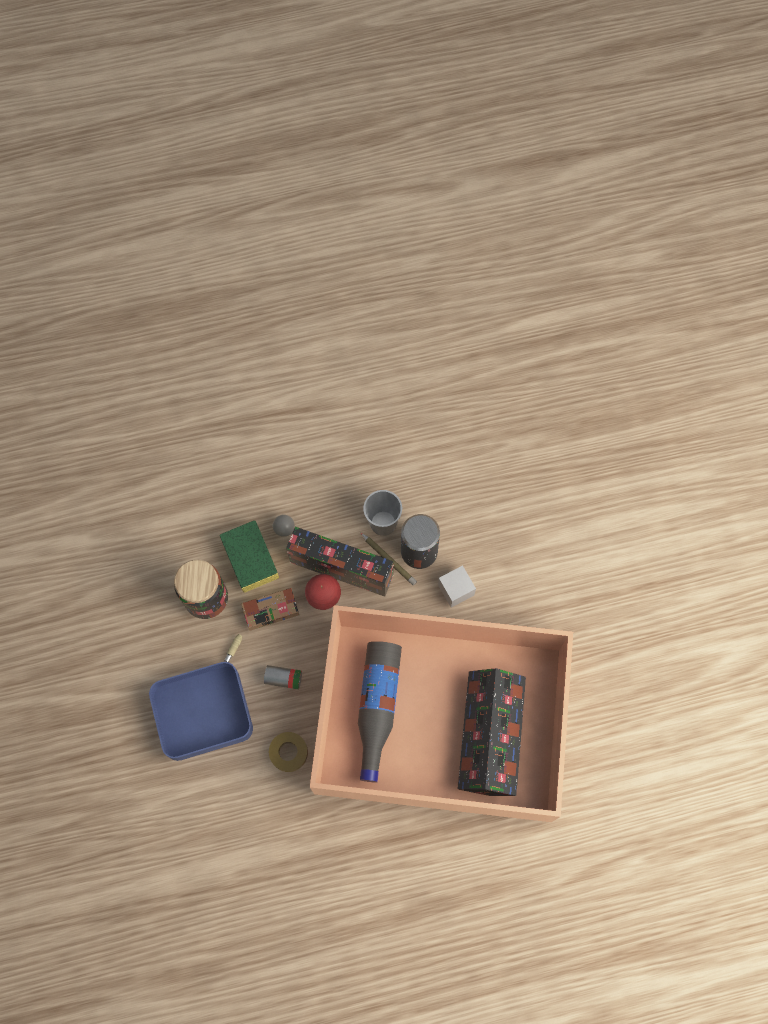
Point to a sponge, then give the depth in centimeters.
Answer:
[249, 556], 213.9 centimeters

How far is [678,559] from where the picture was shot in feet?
7.124

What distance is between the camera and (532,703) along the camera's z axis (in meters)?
2.090

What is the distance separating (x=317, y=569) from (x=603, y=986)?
0.835 m

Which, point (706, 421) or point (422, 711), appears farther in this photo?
point (706, 421)

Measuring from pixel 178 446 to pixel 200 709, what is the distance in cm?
49.2

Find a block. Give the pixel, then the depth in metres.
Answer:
(456,586), 2.110 metres

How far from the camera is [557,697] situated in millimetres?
2067

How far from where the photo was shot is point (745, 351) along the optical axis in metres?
2.299

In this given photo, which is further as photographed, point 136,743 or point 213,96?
point 213,96

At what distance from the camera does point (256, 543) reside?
214.6cm

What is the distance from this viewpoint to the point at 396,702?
209.2cm

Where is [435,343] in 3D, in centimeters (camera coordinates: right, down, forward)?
(9.8, -32.1, 231.0)

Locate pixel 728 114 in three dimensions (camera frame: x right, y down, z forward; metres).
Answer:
(0.700, -0.808, 2.466)

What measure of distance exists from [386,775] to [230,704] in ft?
0.968

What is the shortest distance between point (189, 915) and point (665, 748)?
843 mm

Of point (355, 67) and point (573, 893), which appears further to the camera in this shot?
point (355, 67)

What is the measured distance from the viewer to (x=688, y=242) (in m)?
2.374

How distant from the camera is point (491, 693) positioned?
6.573ft
